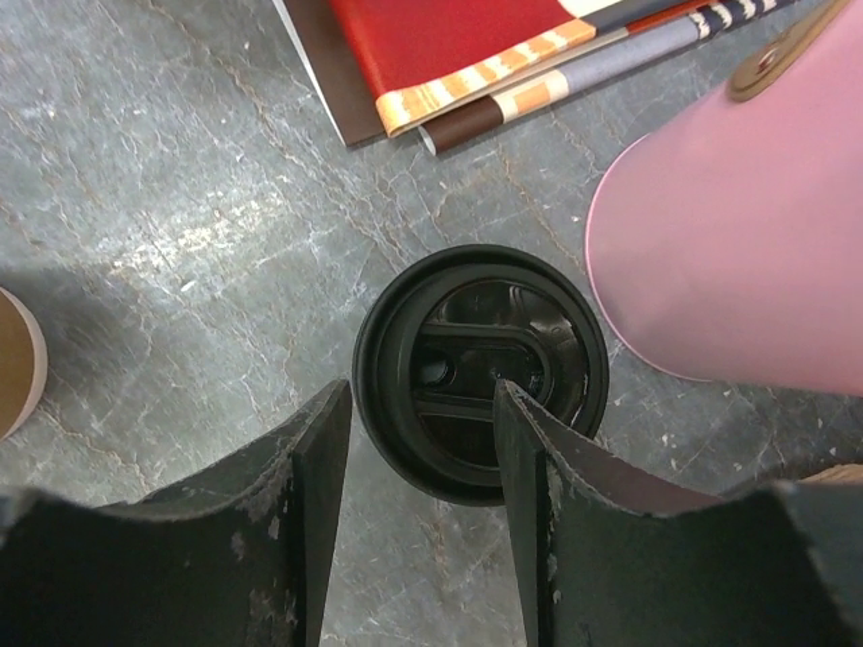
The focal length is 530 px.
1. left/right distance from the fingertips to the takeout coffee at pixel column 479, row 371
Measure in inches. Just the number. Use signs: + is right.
0.7
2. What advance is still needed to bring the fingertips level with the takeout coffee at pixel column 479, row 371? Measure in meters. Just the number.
0.017
